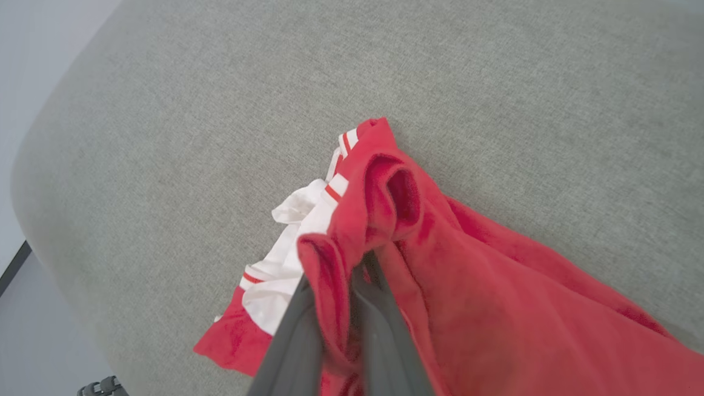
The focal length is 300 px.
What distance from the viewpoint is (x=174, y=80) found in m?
0.276

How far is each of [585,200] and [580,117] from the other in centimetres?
5.3

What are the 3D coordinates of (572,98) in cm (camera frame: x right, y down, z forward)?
(13.8, -6.2, 18.8)

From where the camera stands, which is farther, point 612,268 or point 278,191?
point 278,191

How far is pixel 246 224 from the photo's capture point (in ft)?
0.712

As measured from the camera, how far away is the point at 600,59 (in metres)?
0.194

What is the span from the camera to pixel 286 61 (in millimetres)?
246

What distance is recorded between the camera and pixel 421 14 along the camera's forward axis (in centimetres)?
23.1

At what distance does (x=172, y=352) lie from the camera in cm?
21.3

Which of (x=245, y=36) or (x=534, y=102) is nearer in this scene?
(x=534, y=102)

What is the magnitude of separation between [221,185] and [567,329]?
0.232 meters

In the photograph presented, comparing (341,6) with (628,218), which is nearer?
(628,218)

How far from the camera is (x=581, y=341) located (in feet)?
0.446

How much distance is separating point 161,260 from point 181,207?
4.5cm

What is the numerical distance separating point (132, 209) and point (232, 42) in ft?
0.580

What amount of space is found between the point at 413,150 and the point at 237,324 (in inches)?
6.06

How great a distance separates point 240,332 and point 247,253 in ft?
0.178

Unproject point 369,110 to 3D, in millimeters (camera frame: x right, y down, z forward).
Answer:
(12, -63, 215)

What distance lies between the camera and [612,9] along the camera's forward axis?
207 millimetres

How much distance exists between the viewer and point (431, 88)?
20.8cm

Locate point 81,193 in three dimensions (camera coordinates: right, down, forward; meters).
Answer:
(-0.269, -0.004, 0.278)
